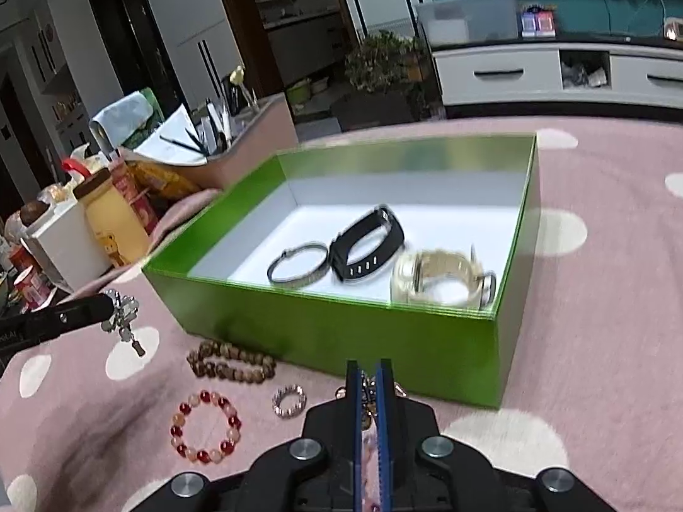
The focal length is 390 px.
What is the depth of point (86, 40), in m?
2.42
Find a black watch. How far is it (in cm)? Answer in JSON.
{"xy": [377, 217], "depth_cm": 34.2}
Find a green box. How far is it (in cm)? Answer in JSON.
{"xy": [451, 354], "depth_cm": 17.4}
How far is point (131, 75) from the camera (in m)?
3.03
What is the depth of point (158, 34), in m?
2.45
